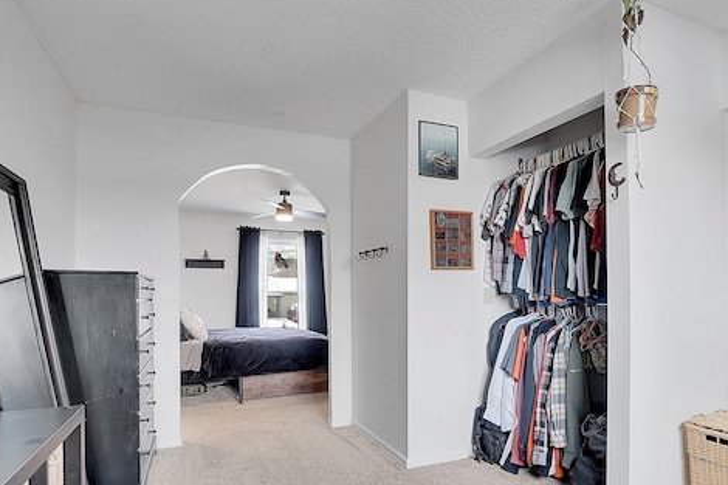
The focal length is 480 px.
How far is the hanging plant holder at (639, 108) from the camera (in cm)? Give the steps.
Endpoints: (637, 84), (637, 132)
Physical size ≈ 18.2 cm
Size in the image = 132 − 84 = 48 px
Depth = focal length × physical size ÷ size in the image = 480 × 18.2 ÷ 48 = 182.0 cm
